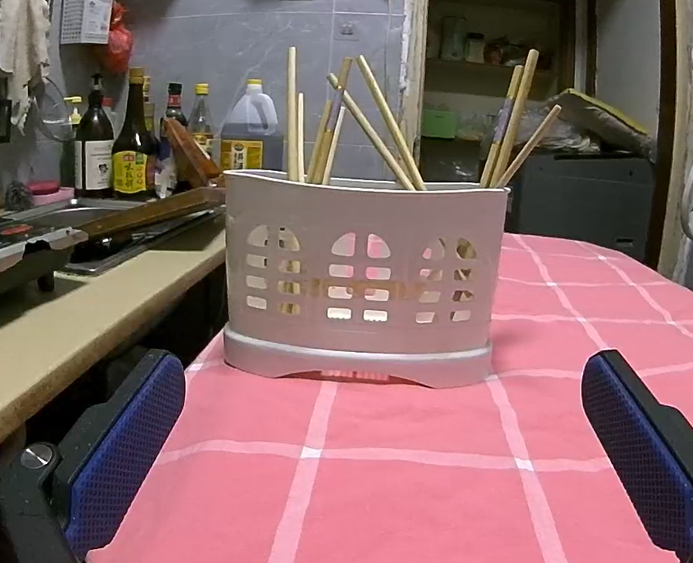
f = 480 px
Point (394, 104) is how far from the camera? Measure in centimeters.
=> 96.9
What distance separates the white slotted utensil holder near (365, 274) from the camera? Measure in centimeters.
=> 28.1
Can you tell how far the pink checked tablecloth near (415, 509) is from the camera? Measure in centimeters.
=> 19.0
